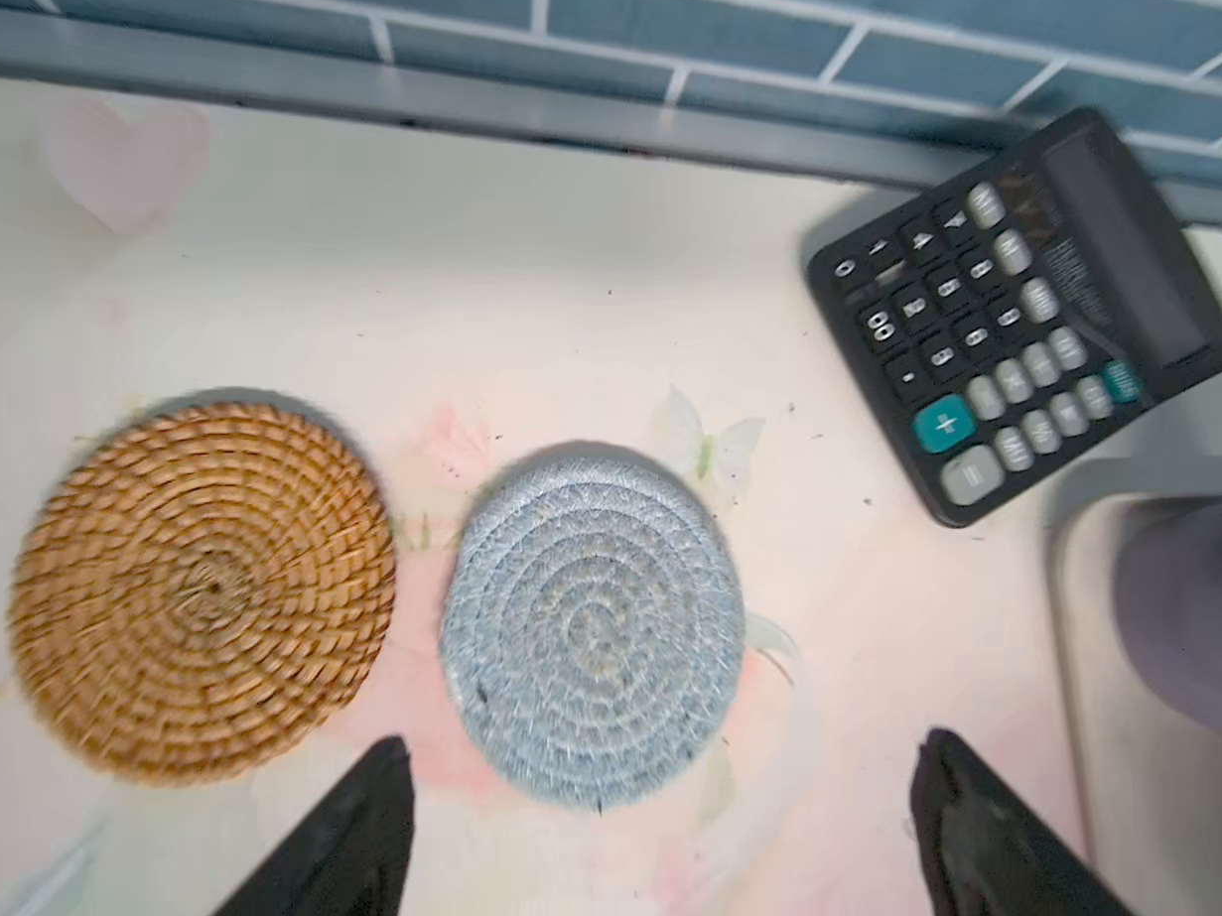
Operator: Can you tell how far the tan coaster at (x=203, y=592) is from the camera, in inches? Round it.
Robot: Around 8 in.
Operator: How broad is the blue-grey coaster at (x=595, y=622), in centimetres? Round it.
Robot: The blue-grey coaster at (x=595, y=622): about 11 cm.
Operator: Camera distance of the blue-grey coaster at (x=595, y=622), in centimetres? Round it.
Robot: Its depth is about 23 cm.
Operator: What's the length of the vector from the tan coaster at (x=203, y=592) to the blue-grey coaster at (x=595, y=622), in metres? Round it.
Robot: That's roughly 0.12 m.
